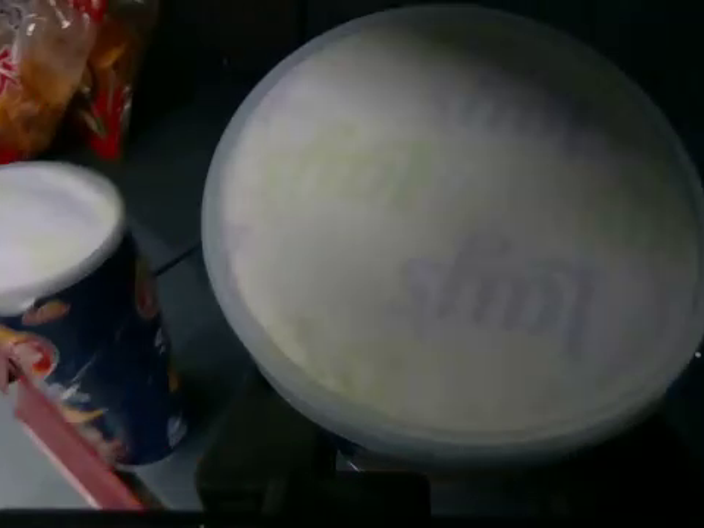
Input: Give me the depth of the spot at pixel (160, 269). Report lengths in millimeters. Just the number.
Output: 425
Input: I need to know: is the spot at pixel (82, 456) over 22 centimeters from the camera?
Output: yes
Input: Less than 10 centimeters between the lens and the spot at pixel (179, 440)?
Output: no
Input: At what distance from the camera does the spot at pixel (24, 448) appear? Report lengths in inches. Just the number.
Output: 13.8
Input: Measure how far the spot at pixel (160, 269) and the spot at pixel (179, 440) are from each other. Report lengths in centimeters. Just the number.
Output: 16.3
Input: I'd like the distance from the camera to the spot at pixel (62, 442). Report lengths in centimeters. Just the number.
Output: 33.7
